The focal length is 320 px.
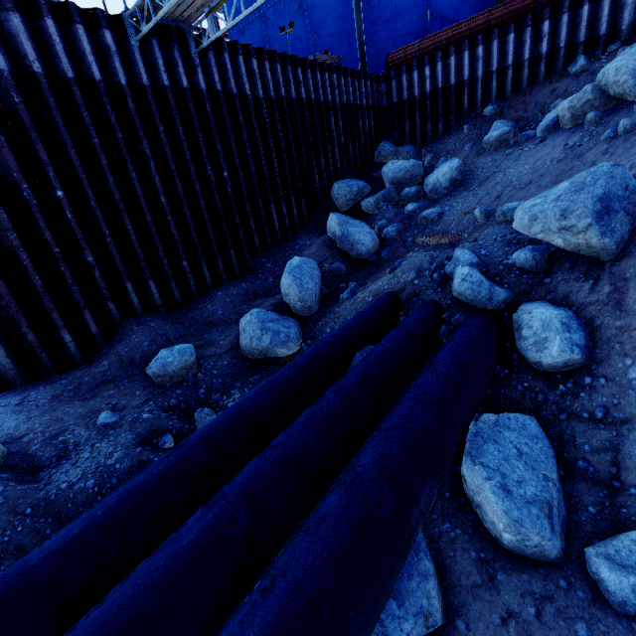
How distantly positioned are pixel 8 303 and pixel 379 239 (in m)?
8.83

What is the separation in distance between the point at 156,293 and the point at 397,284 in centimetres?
583

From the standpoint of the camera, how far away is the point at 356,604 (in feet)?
5.94

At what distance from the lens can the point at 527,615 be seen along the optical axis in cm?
241

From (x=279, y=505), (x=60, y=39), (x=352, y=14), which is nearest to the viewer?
(x=279, y=505)

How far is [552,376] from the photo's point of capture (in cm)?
380

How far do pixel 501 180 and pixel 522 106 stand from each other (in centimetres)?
559

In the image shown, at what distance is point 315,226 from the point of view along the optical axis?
1162 cm

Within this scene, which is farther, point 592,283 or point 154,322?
point 154,322

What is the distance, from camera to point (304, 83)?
36.1 ft

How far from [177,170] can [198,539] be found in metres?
8.28

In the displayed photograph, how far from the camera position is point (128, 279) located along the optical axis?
7395 mm

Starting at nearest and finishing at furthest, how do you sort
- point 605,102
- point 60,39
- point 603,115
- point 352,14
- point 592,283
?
point 592,283, point 60,39, point 603,115, point 605,102, point 352,14

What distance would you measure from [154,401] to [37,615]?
372 centimetres

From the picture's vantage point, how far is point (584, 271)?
4.18 meters

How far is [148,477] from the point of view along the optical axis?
109 inches

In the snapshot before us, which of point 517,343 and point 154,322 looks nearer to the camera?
point 517,343

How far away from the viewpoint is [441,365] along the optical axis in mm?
3545

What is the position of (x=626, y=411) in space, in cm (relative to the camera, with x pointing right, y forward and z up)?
(317, 327, -96)

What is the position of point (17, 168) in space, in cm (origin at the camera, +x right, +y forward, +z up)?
(-545, 577, 271)

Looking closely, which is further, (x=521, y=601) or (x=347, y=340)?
(x=347, y=340)

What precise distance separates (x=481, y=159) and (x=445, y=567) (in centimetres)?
1121

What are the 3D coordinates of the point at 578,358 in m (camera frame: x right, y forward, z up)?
(2.91, 3.55, -0.45)
